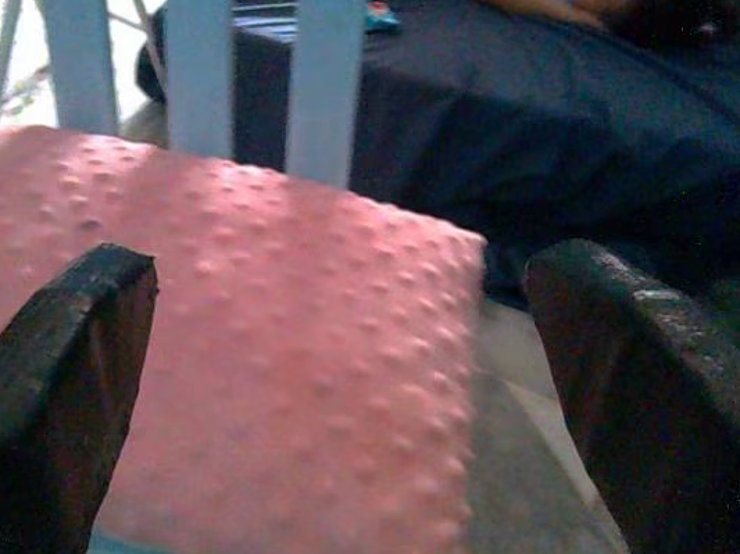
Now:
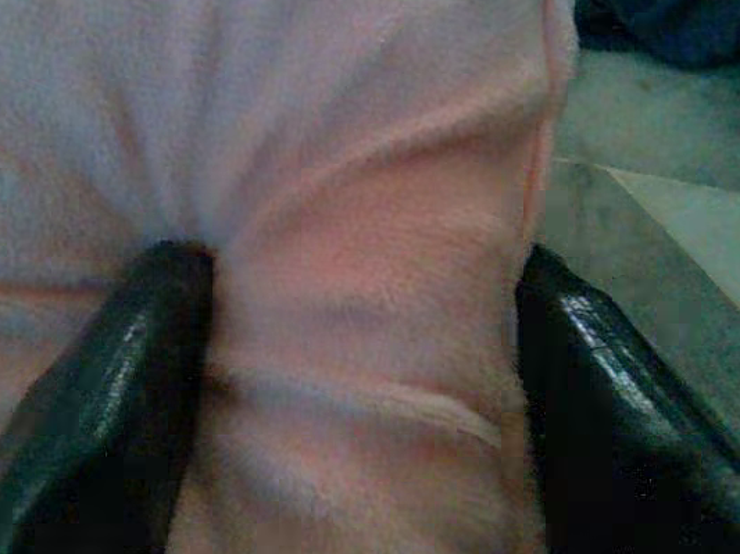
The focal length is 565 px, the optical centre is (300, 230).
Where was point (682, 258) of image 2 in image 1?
[545, 448]
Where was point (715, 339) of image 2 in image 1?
[559, 502]
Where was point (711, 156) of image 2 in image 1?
hidden
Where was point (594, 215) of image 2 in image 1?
[496, 410]
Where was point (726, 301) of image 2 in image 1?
[568, 480]
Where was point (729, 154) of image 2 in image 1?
hidden
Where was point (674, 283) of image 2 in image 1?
[538, 463]
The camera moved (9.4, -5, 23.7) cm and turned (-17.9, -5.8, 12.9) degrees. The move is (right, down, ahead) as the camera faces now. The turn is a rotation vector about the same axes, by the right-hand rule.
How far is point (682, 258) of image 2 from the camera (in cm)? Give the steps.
Same point in image 1: (545, 448)
Lens distortion: small
Without the rotation = (545, 448) rotated by (17.9, 5.8, -12.9) degrees = (624, 204)
Shift in x = 624 - 682 = -58 px
Pixels from centre = 624 - 300 = 324 px
Depth = (focal length × move right - pixels from centre × move ahead) / shift = (565 × 9.4 - 324 × 23.7) / (-58) = (5311 - 7678.8) / (-58) = -2367.8 / (-58) = 40.8 cm
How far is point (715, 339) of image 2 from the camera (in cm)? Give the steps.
Same point in image 1: (559, 502)
Lens distortion: small
Without the rotation = (559, 502) rotated by (17.9, 5.8, -12.9) degrees = (642, 251)
Shift in y = 251 - 339 = -88 px
Pixels from centre = 251 - 230 = 21 px
Depth = (focal length × move down - pixels from centre × move ahead) / shift = (565 × (-5) - 21 × 23.7) / (-88) = (-2825 - 497.7) / (-88) = -3322.7 / (-88) = 37.8 cm
